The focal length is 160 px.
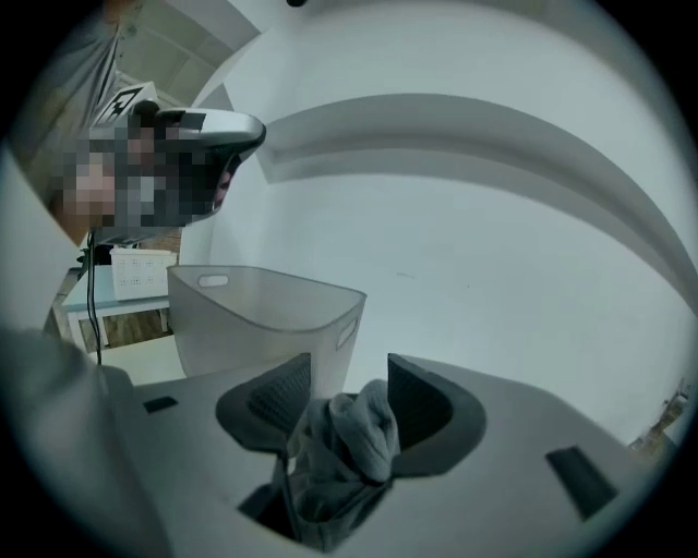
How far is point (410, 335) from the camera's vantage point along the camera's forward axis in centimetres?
42.1

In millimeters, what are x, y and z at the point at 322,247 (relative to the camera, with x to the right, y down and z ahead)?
(-84, -93, 500)

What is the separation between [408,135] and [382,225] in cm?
29.9

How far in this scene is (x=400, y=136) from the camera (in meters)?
0.395

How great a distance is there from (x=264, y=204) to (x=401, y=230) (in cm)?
53.1

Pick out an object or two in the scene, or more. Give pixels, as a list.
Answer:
- basket (252,317)
- bunched grey cloth (343,436)

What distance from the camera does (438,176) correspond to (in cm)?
37.2

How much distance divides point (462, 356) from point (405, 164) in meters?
0.562

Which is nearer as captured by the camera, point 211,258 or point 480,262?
point 480,262

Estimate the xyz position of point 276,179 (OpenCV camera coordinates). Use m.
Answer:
(-0.286, -0.387, 0.559)

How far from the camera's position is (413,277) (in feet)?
1.356

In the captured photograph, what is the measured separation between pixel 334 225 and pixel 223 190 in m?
0.364

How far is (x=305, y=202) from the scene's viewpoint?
51.5cm

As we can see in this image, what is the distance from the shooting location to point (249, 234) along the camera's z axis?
0.556 meters

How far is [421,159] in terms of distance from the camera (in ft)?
1.258

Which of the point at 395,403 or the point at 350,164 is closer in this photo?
the point at 395,403

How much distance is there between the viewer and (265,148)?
50.9cm

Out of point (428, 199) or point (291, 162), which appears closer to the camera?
point (428, 199)
